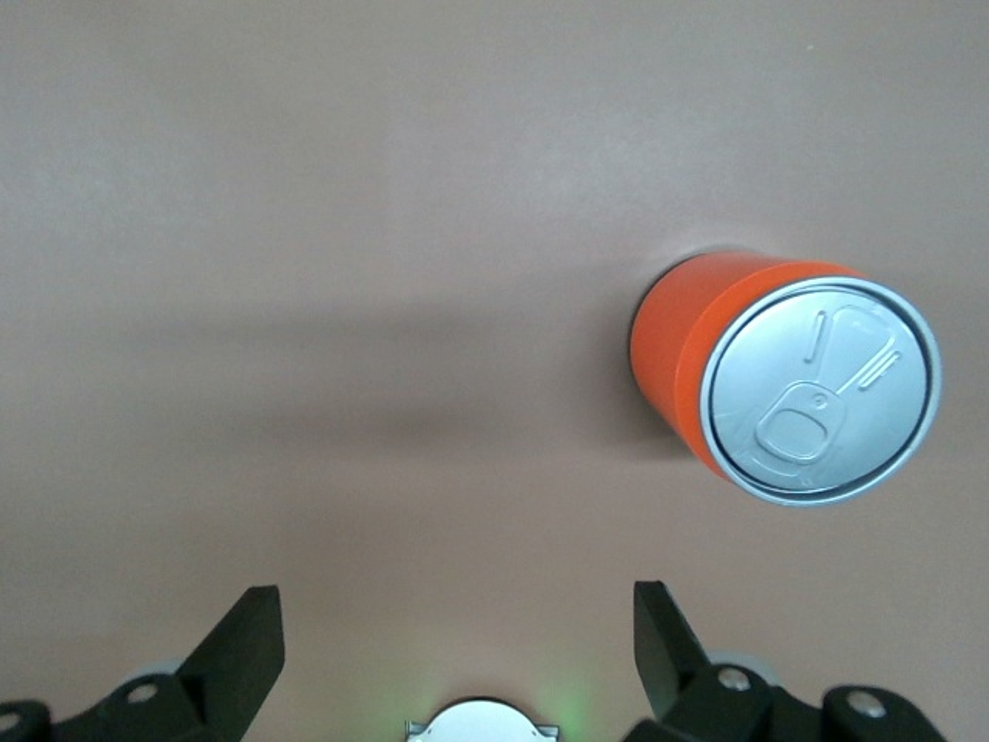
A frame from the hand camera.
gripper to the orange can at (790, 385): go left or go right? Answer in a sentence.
In this image, the orange can at (790, 385) sits on the gripper's right.
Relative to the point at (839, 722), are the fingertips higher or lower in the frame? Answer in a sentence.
The fingertips are higher in the frame.
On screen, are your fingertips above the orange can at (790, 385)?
No.
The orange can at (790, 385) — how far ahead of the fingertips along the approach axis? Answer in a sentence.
The axial distance from the jaws to the orange can at (790, 385) is 253 mm.
